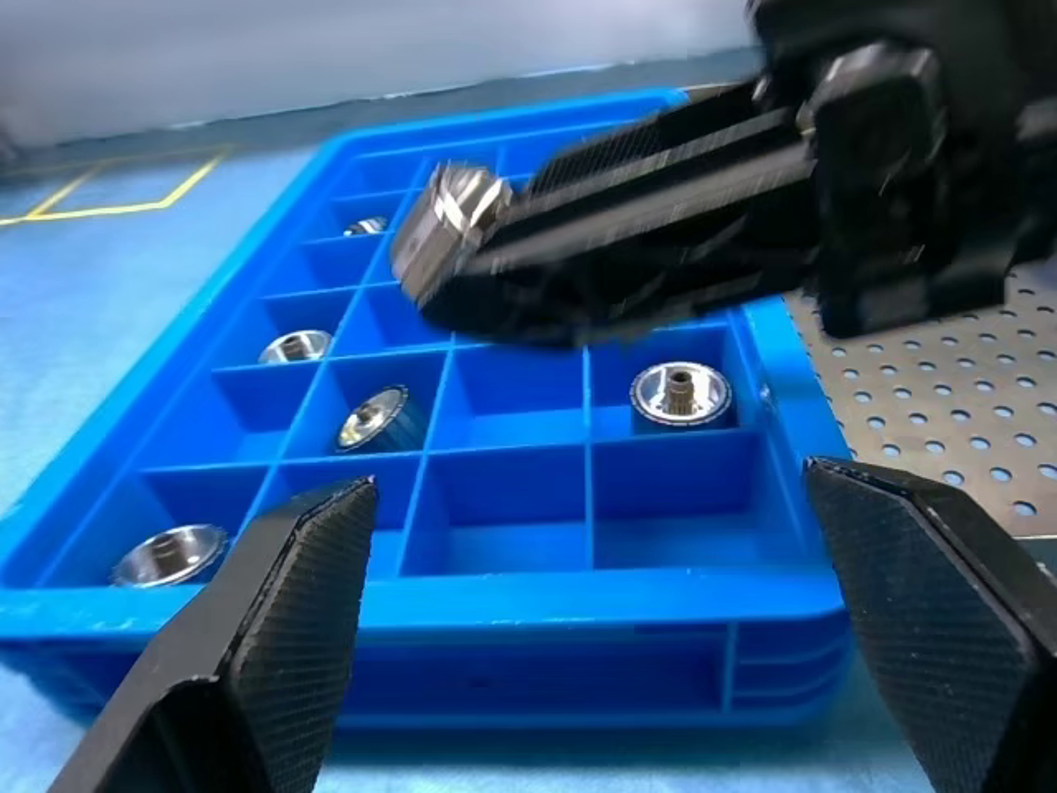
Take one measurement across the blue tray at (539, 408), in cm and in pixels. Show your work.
True span ≈ 22.2 cm
Edge pixels: (96, 412), (826, 407)
Span in pixels = √((826 − 96)² + (412 − 407)²) = 730 px
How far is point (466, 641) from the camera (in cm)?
13.3
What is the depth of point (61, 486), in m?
0.183
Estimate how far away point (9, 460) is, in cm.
29.3
